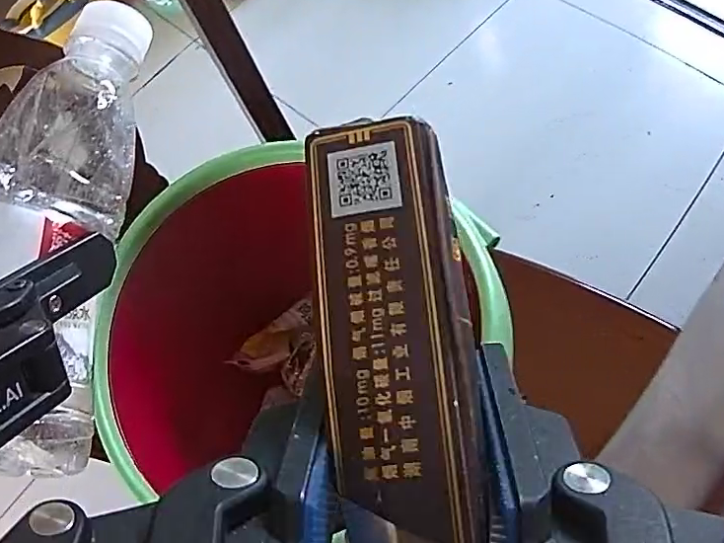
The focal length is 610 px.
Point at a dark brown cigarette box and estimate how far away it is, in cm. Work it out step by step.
Location: (392, 308)
Opposite edges: (318, 349), (474, 335)
Size in the image = sqrt((474 - 318)**2 + (349 - 335)**2) = 157 px
True size ~ 2.4 cm
Depth = focal length * true size / size in the image = 610 * 2.4 / 157 = 9.3 cm
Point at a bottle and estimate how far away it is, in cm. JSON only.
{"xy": [51, 179], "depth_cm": 16.7}
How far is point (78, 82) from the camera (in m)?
0.186
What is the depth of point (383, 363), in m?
0.089
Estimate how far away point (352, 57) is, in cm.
130.4
